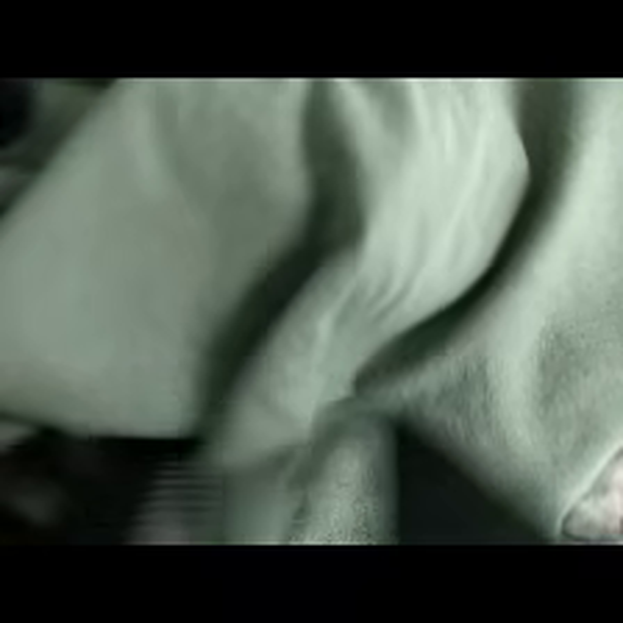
Input: If I drew a straight line from point column 557, row 140 to point column 538, row 184, how long would it be? Use centimetres. Reply in plain English.
Output: approx 1.8 centimeters
Input: Find the depth of point column 557, row 140. Use centimetres. Reply in plain English.
Output: 26.1 centimeters or so.
Input: Report the depth value at point column 538, row 184. Use centimetres. Reply in plain English.
Output: Close to 26.2 centimeters.
